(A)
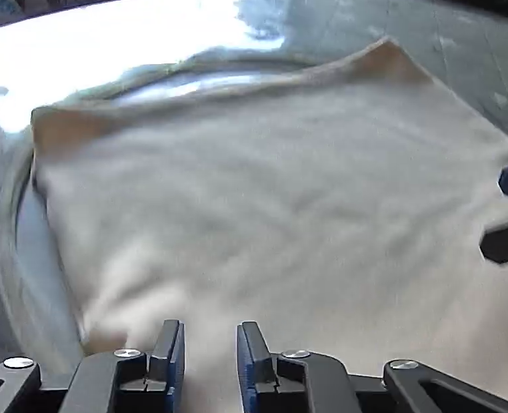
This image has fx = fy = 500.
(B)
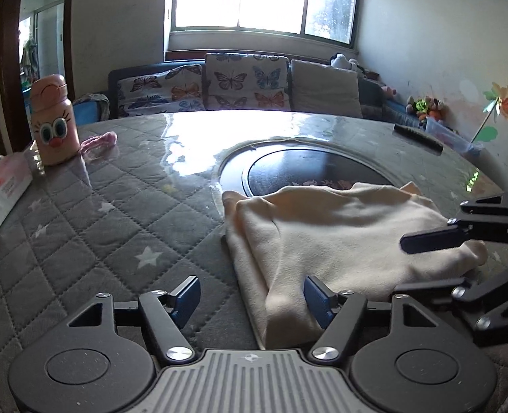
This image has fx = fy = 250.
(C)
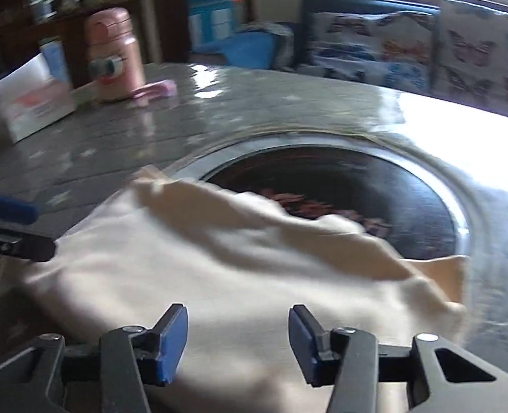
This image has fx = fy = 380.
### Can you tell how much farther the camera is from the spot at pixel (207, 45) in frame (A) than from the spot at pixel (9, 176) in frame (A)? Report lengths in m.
0.145 meters

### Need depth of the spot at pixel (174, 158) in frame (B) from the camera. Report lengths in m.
0.355 meters

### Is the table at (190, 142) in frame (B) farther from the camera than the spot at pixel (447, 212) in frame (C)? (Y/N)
Y

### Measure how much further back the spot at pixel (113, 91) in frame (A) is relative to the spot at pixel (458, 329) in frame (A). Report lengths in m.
0.158 meters

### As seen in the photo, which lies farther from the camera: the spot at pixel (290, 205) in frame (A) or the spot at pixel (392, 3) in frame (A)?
the spot at pixel (392, 3) in frame (A)

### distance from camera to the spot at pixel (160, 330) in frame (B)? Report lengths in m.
0.070 meters

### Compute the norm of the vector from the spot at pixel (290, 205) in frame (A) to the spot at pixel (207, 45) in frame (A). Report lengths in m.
0.216 meters

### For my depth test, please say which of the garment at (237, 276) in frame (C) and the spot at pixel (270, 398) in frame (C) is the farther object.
the garment at (237, 276) in frame (C)

